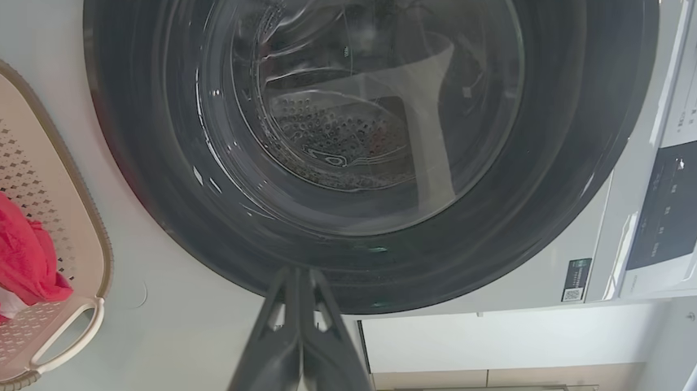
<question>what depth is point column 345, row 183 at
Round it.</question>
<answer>roughly 47 centimetres</answer>
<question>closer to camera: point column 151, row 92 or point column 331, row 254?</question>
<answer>point column 151, row 92</answer>
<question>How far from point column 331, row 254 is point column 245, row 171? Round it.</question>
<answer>roughly 14 centimetres</answer>
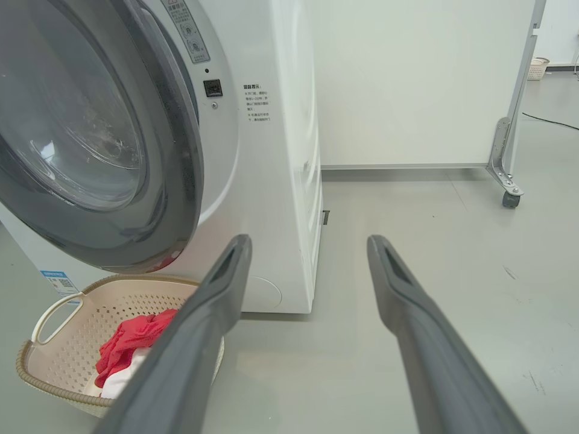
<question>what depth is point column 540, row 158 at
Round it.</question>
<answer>roughly 113 centimetres</answer>
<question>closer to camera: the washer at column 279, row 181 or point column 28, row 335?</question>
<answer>the washer at column 279, row 181</answer>
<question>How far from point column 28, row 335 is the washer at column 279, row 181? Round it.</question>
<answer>roughly 72 centimetres</answer>
